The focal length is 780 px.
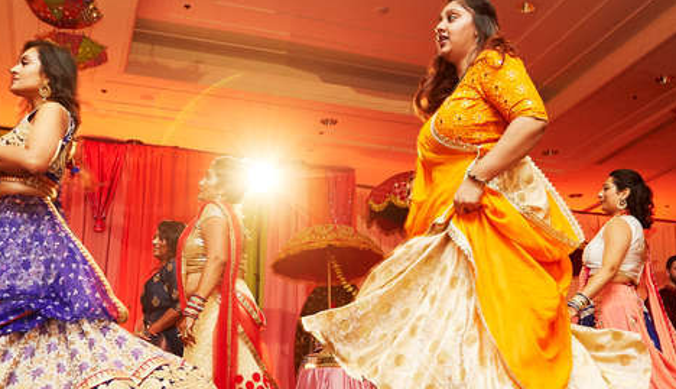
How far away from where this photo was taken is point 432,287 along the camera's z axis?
2.20 meters

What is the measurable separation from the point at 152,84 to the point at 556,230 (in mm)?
6384

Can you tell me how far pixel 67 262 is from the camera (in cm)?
239

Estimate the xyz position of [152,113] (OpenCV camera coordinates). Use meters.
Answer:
(-2.02, -0.88, 8.63)

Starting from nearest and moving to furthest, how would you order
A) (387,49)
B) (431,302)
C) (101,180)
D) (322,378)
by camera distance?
(431,302), (322,378), (387,49), (101,180)

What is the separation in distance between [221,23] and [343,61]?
133 cm

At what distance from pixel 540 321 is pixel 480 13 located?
105cm

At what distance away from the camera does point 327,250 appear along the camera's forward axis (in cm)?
715

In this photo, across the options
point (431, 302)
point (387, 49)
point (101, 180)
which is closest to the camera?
point (431, 302)

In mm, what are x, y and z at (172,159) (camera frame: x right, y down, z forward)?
(-2002, -414, 9554)

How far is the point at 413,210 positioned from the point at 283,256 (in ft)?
16.5

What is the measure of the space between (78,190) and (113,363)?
7.31 m

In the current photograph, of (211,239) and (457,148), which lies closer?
(457,148)

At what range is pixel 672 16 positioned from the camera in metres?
6.83

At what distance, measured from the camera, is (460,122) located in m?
2.32

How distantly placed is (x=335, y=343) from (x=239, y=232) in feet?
5.22

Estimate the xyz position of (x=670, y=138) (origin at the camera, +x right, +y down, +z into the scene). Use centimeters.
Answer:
(397, -67, 918)

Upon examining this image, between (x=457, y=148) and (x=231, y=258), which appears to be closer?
(x=457, y=148)

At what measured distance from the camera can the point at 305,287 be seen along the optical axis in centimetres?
991

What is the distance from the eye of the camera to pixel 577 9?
6.81m

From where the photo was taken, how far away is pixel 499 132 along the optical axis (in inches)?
91.4

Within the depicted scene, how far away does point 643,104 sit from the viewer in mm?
8288

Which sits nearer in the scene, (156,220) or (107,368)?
(107,368)
